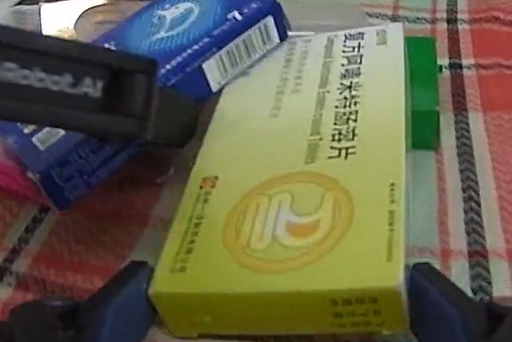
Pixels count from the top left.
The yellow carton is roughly 5.7 cm across.
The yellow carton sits 13.7 cm from the camera.
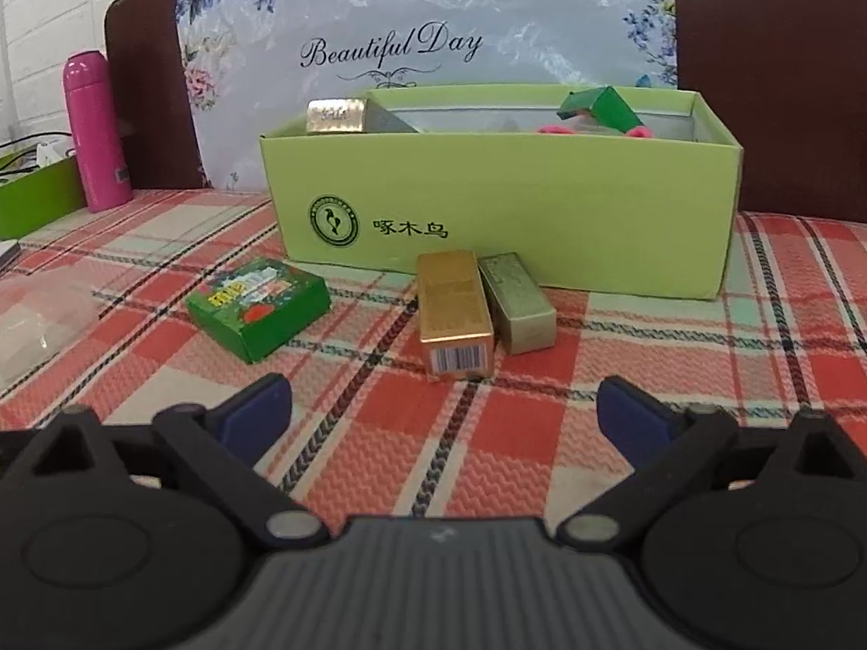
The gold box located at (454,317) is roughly 3.1 cm across.
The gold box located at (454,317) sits 22.6 cm from the camera.
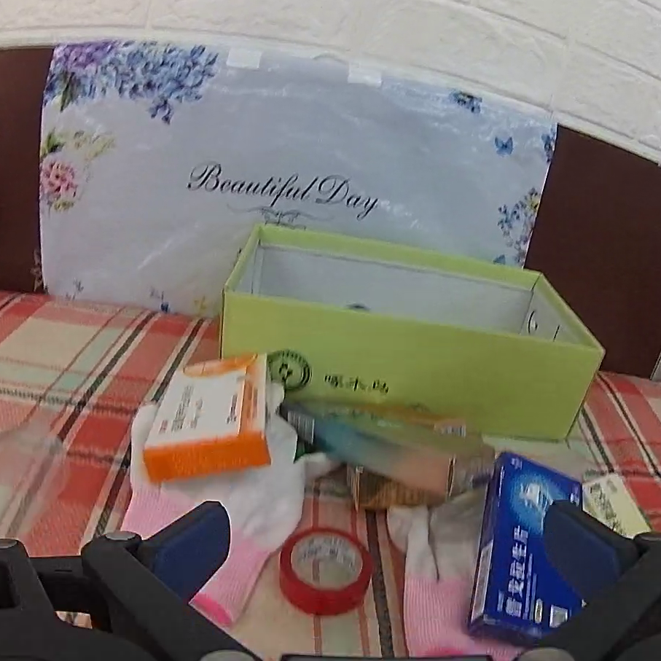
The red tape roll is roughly 4.6 cm across.
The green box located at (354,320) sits 35.5 cm from the camera.
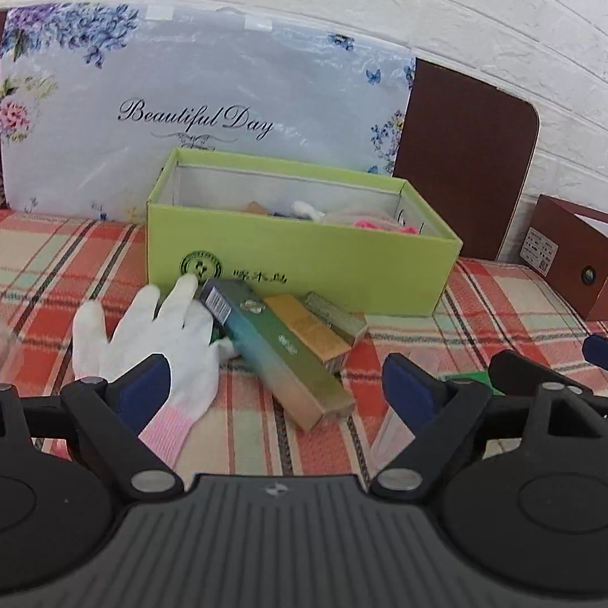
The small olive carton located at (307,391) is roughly 4.1 cm across.
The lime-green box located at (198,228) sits 32.8 cm from the camera.
